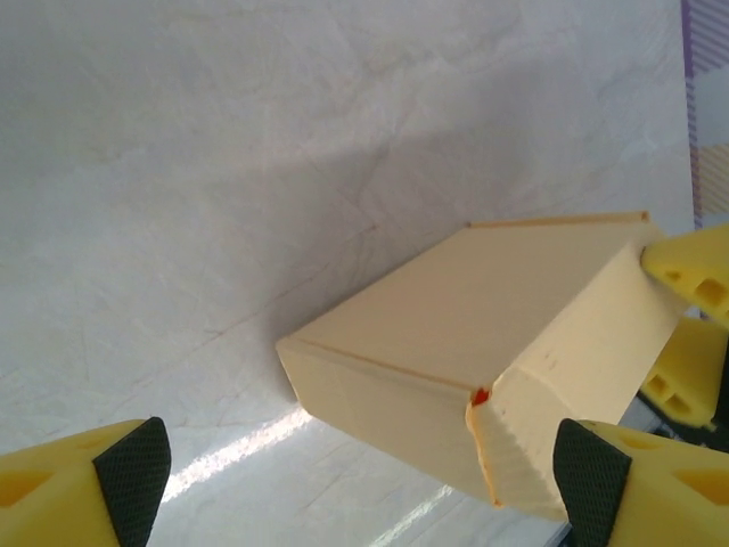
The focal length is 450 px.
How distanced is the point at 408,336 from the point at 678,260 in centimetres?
11.1

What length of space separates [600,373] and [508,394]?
0.050 m

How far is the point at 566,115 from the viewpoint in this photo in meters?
0.351

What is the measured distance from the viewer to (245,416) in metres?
0.199

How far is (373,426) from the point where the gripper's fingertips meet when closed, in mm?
79

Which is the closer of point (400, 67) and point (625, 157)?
point (400, 67)

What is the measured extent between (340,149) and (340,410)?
0.125 m

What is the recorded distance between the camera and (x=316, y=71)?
21.5 centimetres

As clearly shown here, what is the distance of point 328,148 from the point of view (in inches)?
8.68

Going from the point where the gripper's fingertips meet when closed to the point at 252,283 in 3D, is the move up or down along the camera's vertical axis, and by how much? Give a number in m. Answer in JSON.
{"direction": "up", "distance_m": 0.032}

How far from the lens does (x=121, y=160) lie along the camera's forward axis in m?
0.166

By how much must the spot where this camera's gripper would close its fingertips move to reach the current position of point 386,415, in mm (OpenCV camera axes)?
(9, 13, 62)

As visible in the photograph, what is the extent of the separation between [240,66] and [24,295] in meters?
0.123

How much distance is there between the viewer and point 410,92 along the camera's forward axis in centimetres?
25.1

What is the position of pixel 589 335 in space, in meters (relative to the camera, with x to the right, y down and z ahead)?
(0.078, 0.021, 0.151)

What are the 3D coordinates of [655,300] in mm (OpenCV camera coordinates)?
(124, 11, 185)

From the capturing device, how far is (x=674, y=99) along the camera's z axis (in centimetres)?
48.2

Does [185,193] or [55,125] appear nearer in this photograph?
[55,125]

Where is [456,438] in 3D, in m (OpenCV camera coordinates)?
(0.029, 0.048, 0.131)

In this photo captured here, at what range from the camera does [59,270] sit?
156 millimetres

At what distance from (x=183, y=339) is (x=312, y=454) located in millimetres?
88

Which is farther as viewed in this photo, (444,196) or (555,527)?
(555,527)

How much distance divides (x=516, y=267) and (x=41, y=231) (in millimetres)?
182

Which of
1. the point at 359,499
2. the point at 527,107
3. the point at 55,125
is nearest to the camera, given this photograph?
the point at 55,125

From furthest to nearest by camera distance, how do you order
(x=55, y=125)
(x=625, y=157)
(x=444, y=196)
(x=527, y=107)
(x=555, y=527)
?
(x=625, y=157) > (x=555, y=527) > (x=527, y=107) > (x=444, y=196) > (x=55, y=125)

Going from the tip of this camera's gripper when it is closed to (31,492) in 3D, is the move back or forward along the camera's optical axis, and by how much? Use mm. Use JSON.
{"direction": "back", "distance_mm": 30}

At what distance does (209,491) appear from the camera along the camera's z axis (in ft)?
0.622
